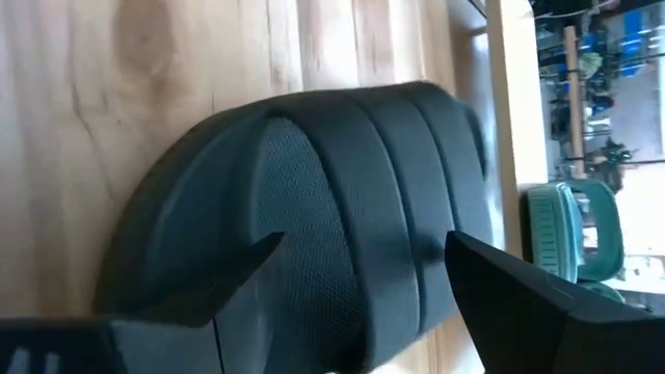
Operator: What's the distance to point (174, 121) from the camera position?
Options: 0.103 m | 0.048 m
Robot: 0.103 m
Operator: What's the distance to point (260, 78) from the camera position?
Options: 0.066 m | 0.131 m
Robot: 0.131 m
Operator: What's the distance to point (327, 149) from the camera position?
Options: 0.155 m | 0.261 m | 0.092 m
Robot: 0.092 m
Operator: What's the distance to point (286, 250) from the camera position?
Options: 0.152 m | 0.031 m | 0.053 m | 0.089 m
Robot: 0.089 m
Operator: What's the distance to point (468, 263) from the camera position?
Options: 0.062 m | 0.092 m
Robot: 0.092 m
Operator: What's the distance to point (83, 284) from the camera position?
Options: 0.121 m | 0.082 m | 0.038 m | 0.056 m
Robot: 0.082 m
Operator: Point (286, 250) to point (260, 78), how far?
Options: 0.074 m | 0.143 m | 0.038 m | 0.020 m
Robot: 0.074 m
